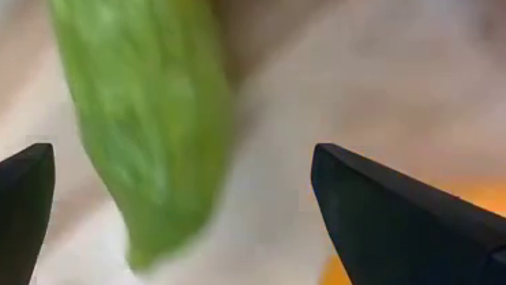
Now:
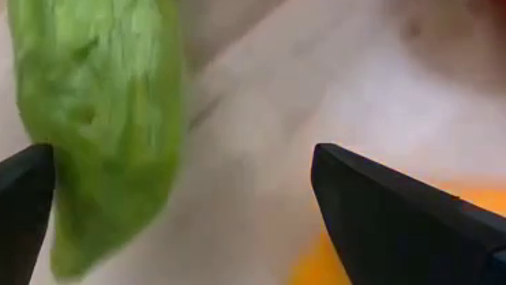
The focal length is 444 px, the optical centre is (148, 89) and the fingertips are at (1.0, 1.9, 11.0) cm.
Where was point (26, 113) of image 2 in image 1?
[91, 157]
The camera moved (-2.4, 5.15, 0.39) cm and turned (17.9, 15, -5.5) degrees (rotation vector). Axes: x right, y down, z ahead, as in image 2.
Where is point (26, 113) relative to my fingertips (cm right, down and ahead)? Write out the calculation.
Same point in image 1: (91, 157)
Lens distortion: small
Corrected for the turn = (91, 157) rotated by (-17.9, -15, 5.5) degrees = (-64, 311)
Disparity in y = 311 - 113 = 198 px
Pixels from centre = 311 - 89 = 222 px
Depth = (focal length * move down - pixels from centre * move ahead) / disparity = (444 * 5.15 - 222 * 0.39) / 198 = (2286.6 - 86.58) / 198 = 2200.02 / 198 = 11.1 cm
Right of the camera = (x - centre x) * depth / focal length = (26 - 148) * 11.1 / 444 = -3.1 cm
Down from the camera = (y - centre y) * depth / focal length = (113 - 89) * 11.1 / 444 = 0.6 cm
From the fingertips = (right, down, depth) - fingertips = (-3.1, 0.6, 11.1) - (1.0, 1.9, 11.0) = (-4.1, -1.3, 0.1) cm
Between the fingers? maybe
